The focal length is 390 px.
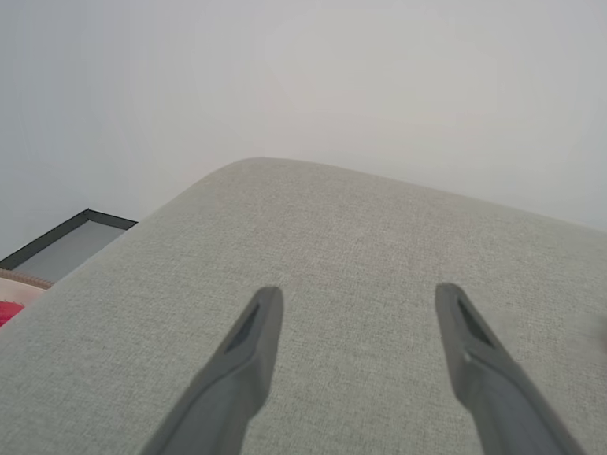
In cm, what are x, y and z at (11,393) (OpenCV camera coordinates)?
(-16.8, 9.6, 23.7)

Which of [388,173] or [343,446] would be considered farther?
[388,173]

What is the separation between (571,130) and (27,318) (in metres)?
0.712

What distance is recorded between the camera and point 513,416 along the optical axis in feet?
0.193

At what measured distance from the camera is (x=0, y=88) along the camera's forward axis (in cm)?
76.3

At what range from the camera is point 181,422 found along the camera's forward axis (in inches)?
2.64

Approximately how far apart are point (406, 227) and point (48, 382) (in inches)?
11.80

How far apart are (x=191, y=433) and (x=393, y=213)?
14.06 inches

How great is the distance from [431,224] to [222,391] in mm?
346

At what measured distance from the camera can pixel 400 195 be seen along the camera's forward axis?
0.448 meters

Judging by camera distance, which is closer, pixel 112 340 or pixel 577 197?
pixel 112 340

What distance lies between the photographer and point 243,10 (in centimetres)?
67.0

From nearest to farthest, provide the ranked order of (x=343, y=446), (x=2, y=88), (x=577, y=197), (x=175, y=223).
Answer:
(x=343, y=446), (x=175, y=223), (x=577, y=197), (x=2, y=88)

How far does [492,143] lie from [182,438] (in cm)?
67.6

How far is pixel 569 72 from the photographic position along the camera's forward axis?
0.534 meters

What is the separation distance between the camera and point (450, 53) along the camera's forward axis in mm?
585

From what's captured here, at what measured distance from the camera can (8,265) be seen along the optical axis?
0.880 metres

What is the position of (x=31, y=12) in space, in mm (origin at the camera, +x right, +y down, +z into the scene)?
(-480, -383, 775)

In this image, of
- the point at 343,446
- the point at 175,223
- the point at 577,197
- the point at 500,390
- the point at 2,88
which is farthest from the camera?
the point at 2,88

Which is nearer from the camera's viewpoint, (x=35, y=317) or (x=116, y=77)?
(x=35, y=317)

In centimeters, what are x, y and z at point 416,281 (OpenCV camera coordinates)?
(9.2, 4.4, 30.2)

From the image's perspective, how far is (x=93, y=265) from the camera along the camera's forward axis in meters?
0.348

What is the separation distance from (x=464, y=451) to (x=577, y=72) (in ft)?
1.924
